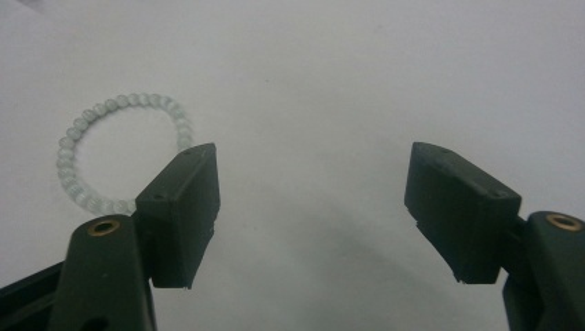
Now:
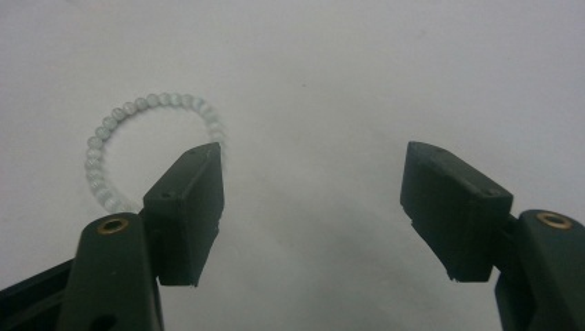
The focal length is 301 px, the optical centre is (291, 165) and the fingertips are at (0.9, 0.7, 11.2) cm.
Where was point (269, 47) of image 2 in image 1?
[236, 48]
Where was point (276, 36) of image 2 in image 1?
[243, 37]
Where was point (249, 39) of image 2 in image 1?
[216, 41]
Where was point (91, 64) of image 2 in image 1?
[62, 69]
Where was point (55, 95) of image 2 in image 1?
[27, 100]
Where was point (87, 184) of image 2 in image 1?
[59, 182]
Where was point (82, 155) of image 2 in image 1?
[53, 155]
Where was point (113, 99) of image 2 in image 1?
[84, 102]
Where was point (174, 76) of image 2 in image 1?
[143, 78]
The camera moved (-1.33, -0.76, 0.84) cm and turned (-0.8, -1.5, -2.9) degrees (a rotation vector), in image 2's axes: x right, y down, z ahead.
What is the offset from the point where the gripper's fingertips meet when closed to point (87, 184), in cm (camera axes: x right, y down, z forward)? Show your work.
Same point in image 1: (59, 182)
Lens distortion: small
Without the rotation = (59, 182) rotated by (0.8, 1.5, 2.9) degrees = (71, 166)
Disparity in y = 166 − 184 = -18 px
Pixels from centre = 166 − 165 = 1 px
Depth = (focal length × move down − pixels from centre × move ahead) / disparity = (301 × (-0.76) − 1 × 0.84) / (-18) = (-228.76 − 0.84) / (-18) = -229.6 / (-18) = 12.8 cm
Right of the camera = (x − centre x) × depth / focal length = (87 − 291) × 12.8 / 301 = -8.7 cm
Down from the camera = (y − centre y) × depth / focal length = (184 − 165) × 12.8 / 301 = 0.8 cm
Offset = (right, down, depth) − fingertips = (-8.7, 0.8, 12.8) − (0.9, 0.7, 11.2) = (-9.6, 0.1, 1.6) cm
Is that point where the fingertips would close? no
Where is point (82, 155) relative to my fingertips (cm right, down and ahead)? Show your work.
Same point in image 1: (53, 155)
Lens distortion: small
Without the rotation = (53, 155) rotated by (0.8, 1.5, 2.9) degrees = (66, 139)
Disparity in x = 66 − 82 = -16 px
Pixels from centre = 66 − 291 = -225 px
Depth = (focal length × move right − pixels from centre × move ahead) / disparity = (301 × (-1.33) − (-225) × 0.84) / (-16) = (-400.33 − (-189)) / (-16) = -211.33 / (-16) = 13.2 cm
Right of the camera = (x − centre x) × depth / focal length = (82 − 291) × 13.2 / 301 = -9.2 cm
Down from the camera = (y − centre y) × depth / focal length = (155 − 165) × 13.2 / 301 = -0.4 cm
Offset = (right, down, depth) − fingertips = (-9.2, -0.4, 13.2) − (0.9, 0.7, 11.2) = (-10.1, -1.1, 2.0) cm
Is that point where the fingertips would close? no
